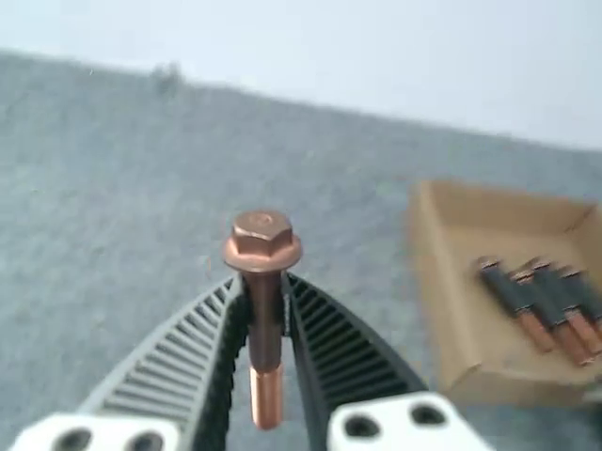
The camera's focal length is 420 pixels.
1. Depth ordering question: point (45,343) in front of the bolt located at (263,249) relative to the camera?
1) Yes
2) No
2
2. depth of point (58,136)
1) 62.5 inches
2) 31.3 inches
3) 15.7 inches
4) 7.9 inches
3
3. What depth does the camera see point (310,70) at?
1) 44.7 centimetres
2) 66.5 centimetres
1
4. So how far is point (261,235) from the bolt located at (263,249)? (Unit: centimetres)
0.4 centimetres.
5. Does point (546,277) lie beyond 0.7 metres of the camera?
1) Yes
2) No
2
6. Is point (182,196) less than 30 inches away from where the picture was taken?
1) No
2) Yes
2
